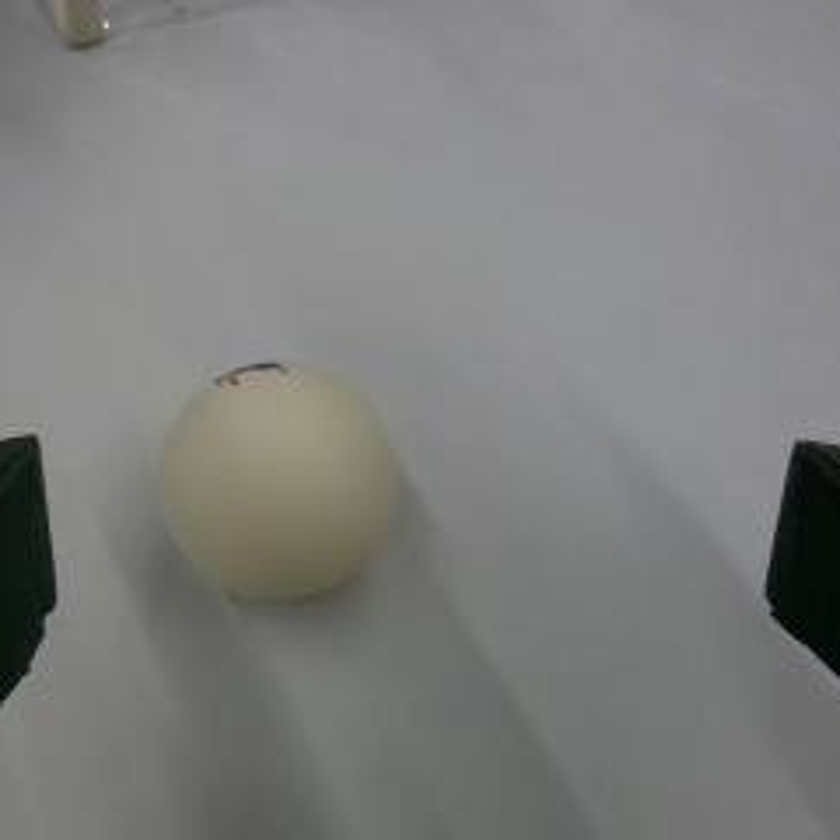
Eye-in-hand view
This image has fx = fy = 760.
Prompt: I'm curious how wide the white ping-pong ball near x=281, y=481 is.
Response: Somewhere near 1.5 inches.

